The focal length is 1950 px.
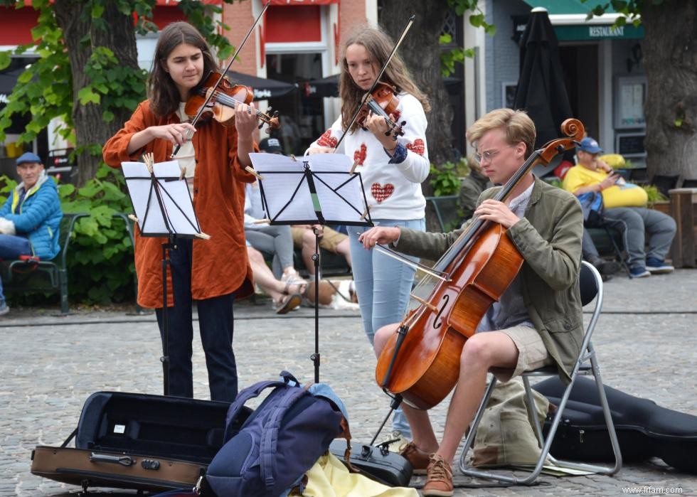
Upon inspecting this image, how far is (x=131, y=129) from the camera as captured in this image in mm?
7778

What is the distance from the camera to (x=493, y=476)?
7377 millimetres

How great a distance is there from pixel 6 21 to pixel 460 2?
9.89 metres

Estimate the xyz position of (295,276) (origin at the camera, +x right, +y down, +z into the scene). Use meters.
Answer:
(-0.43, 0.23, 15.96)

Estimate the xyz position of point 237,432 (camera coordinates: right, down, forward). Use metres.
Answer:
(-0.40, 0.66, 7.00)

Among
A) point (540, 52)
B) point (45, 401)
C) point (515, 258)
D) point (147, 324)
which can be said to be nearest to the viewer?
point (515, 258)

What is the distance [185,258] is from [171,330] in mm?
297

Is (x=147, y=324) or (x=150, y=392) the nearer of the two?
(x=150, y=392)

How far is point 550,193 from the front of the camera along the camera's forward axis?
7.42m

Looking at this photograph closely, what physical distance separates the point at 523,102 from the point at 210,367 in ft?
40.1

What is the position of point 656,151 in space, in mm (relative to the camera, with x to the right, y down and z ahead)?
(3449, -1093, 21869)

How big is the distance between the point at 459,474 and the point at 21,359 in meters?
5.21

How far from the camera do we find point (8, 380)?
433 inches

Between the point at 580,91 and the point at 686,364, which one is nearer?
the point at 686,364

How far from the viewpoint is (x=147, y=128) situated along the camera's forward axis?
760 centimetres

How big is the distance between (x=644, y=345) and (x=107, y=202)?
573 cm

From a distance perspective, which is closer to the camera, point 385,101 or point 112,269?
point 385,101

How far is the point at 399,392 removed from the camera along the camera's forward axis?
690 cm

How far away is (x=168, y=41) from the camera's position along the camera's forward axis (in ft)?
25.0

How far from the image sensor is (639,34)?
32.7 m

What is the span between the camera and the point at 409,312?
282 inches

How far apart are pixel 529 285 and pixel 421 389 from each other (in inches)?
27.2

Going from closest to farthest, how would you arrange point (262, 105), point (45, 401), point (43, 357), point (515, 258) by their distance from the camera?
point (515, 258)
point (45, 401)
point (43, 357)
point (262, 105)
